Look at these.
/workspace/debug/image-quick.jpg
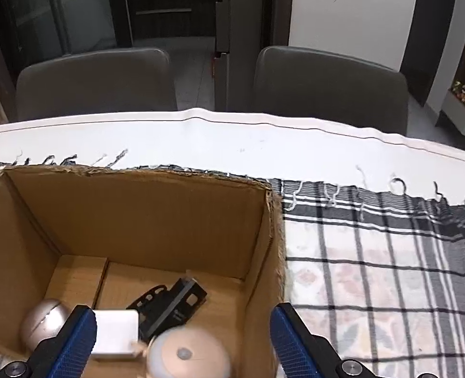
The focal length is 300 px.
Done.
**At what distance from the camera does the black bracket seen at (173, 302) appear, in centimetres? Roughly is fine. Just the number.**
25

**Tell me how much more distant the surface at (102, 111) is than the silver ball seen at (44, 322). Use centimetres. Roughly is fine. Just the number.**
34

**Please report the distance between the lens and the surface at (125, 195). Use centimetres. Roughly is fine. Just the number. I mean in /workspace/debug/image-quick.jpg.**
22

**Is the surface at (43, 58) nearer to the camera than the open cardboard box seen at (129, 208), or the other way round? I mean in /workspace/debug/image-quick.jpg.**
open cardboard box seen at (129, 208)

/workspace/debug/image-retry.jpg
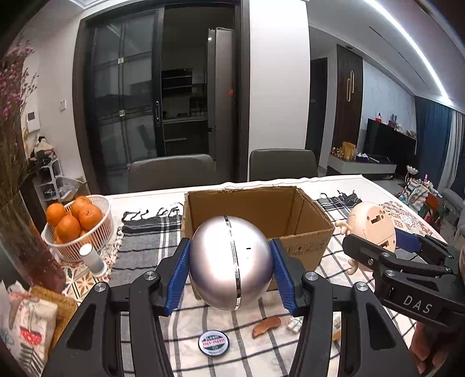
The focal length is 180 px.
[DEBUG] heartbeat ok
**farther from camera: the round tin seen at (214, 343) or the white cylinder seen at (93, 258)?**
white cylinder

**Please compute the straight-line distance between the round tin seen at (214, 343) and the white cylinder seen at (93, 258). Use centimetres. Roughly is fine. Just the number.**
30

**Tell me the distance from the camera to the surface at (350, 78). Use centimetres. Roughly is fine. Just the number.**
188

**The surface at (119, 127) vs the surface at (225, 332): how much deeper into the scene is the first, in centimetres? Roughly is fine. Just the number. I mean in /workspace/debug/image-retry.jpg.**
104

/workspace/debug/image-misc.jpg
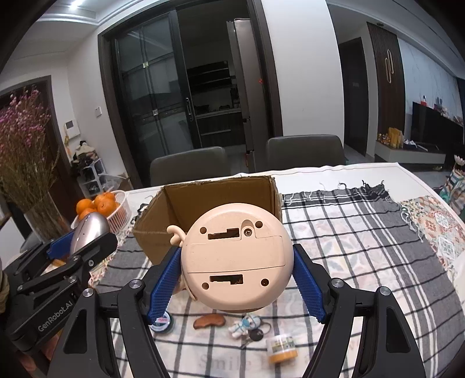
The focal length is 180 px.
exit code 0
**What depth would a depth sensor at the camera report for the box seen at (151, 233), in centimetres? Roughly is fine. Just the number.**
24

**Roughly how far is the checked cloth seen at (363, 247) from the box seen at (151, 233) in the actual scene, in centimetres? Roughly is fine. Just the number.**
42

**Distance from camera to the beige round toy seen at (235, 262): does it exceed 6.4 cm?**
Yep

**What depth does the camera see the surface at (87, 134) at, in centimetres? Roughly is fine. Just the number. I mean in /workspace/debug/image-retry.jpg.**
119

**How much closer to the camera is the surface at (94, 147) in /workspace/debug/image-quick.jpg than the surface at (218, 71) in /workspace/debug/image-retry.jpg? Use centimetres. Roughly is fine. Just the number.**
87

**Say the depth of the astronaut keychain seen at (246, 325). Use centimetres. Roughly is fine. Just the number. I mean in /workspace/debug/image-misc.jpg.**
22

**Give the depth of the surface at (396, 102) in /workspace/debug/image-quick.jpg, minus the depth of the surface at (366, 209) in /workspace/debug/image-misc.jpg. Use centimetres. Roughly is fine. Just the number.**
18

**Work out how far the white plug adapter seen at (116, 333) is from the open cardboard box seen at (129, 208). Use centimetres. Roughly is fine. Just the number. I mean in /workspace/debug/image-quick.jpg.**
12

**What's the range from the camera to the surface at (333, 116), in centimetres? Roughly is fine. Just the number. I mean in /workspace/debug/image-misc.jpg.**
126

